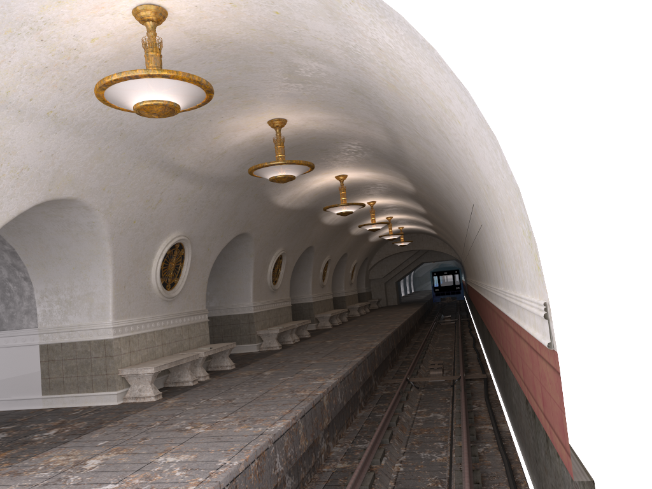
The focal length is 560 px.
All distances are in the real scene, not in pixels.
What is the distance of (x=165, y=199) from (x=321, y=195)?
640 cm

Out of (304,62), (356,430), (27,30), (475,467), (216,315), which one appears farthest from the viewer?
(216,315)

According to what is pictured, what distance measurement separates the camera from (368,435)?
30.2 ft

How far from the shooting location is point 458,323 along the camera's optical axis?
2786 cm

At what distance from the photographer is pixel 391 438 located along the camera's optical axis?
29.2ft

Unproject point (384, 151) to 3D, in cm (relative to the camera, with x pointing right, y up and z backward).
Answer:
(101, 160, -968)

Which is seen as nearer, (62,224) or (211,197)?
(62,224)

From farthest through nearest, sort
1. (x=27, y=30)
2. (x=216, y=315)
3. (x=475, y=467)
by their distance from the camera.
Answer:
(x=216, y=315) > (x=475, y=467) > (x=27, y=30)

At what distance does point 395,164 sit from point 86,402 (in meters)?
6.65

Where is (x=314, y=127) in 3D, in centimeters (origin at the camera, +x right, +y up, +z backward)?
(-18, 187, -903)

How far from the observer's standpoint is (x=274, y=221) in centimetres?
1411

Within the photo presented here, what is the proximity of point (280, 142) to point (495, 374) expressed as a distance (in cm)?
749

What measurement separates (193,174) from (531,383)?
21.3ft

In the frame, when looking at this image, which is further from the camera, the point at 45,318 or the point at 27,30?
the point at 45,318

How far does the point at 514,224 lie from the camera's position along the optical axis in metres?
3.79

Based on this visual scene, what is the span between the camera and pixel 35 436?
6.71 metres

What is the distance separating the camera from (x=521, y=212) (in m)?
3.28

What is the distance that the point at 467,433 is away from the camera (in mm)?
8358

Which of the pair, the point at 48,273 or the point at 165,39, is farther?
the point at 48,273

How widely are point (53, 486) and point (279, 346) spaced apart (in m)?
9.61

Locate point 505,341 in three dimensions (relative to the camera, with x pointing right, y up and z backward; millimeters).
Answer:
(2143, -1157, -6729)

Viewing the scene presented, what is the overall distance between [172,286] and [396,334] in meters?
8.45

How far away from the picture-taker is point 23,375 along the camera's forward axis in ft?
28.8
